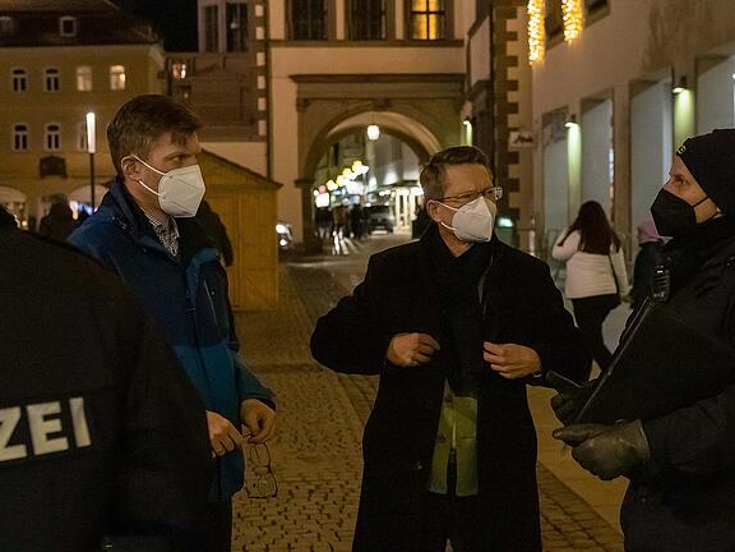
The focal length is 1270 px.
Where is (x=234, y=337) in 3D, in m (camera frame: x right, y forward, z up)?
(-0.41, 3.92, -0.19)

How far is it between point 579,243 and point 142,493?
927cm

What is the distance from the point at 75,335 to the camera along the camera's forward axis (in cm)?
172

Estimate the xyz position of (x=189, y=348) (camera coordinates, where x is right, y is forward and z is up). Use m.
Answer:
(-0.49, 3.52, -0.20)

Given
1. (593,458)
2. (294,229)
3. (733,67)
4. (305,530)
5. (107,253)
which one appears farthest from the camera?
(294,229)

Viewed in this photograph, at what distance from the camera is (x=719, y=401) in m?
2.88

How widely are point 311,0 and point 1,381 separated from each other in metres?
42.1

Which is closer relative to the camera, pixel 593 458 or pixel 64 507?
pixel 64 507

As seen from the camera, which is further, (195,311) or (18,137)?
(18,137)

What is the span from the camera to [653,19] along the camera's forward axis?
1819cm

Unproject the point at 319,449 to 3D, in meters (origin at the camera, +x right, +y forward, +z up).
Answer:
(-0.32, 8.60, -1.17)

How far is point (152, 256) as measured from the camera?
351cm

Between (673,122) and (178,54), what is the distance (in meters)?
59.1

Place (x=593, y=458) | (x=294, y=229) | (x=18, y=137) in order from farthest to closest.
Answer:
(x=18, y=137) → (x=294, y=229) → (x=593, y=458)

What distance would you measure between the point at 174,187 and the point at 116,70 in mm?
60649

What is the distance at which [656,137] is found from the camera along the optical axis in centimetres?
1977

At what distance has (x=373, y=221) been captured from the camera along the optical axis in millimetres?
69528

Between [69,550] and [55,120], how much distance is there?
63.3m

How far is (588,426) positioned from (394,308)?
110 centimetres

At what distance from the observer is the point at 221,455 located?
11.4ft

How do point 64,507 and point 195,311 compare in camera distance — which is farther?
point 195,311

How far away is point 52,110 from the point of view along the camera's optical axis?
204 feet

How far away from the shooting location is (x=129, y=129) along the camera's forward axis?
11.9ft
